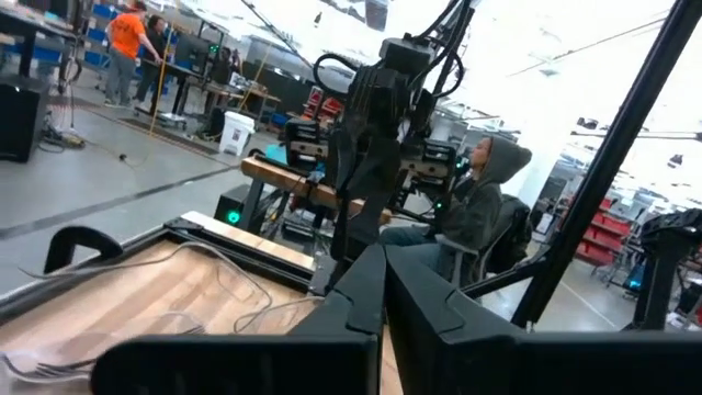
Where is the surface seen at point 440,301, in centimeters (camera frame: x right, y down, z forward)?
(1.7, 2.0, 6.9)

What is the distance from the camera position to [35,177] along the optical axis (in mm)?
2672

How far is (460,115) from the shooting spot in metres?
5.197

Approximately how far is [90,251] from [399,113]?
534 millimetres

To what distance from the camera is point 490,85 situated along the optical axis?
500.9 centimetres

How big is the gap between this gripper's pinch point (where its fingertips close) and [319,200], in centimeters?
169.5

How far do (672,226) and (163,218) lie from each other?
3.005 metres

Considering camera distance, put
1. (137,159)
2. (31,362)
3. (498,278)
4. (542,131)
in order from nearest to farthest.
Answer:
(31,362) → (498,278) → (137,159) → (542,131)

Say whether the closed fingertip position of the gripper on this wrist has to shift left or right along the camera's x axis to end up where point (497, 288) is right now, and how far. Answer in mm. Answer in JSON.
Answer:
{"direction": "right", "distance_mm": 272}

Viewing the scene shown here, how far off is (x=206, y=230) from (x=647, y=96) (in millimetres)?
879

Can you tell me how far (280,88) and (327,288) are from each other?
5.142m

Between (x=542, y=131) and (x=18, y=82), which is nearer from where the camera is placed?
(x=18, y=82)

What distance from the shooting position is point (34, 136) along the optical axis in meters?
2.793

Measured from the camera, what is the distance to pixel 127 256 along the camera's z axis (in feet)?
1.952

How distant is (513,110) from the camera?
502.3 cm

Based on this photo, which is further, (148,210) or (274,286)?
(148,210)

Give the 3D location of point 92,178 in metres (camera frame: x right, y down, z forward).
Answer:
(-2.242, -0.190, 3.023)

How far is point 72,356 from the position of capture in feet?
1.287

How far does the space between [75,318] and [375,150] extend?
431 mm

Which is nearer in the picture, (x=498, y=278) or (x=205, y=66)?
(x=498, y=278)

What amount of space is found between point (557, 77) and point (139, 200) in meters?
5.190

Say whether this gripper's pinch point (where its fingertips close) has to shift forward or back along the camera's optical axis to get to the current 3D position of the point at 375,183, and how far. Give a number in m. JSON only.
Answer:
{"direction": "forward", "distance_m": 0.260}

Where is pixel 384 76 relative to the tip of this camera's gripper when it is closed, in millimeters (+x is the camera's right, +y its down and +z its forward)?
(22, -146, 252)

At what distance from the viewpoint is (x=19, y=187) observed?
8.044 ft

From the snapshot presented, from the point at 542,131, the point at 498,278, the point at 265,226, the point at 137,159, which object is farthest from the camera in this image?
the point at 542,131

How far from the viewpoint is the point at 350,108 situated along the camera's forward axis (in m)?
0.374

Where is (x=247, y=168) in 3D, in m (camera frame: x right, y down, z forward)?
(-0.529, -0.159, 1.772)
